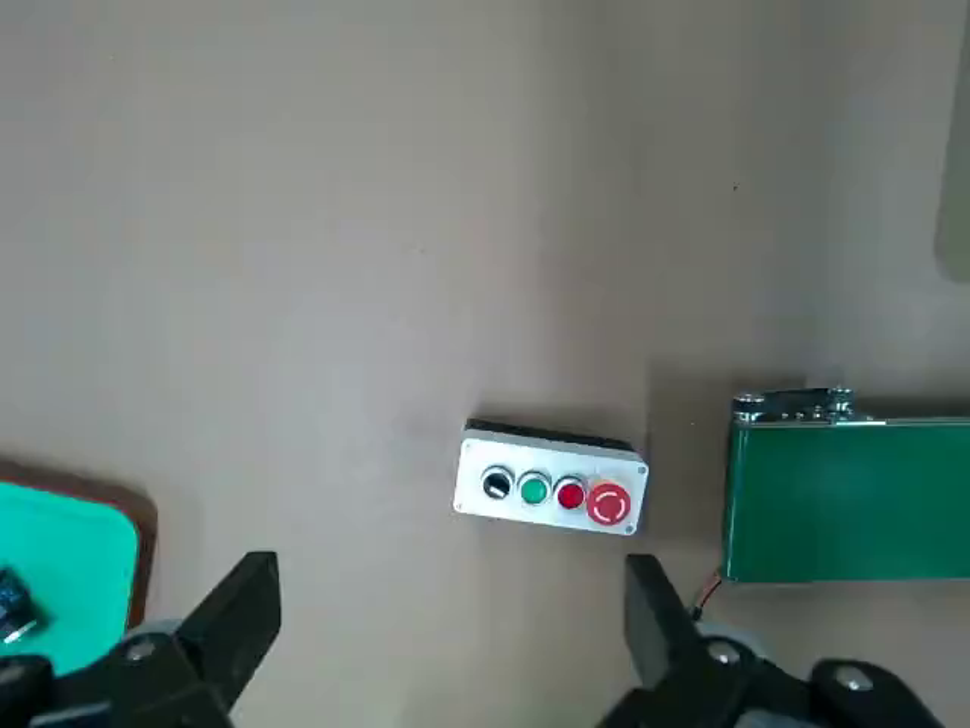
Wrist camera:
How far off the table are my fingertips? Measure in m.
0.427m
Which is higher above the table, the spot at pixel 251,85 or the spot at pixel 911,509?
the spot at pixel 911,509
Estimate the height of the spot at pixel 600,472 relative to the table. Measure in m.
0.067m
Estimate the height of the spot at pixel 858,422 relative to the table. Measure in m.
0.063m
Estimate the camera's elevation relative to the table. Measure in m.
0.571m
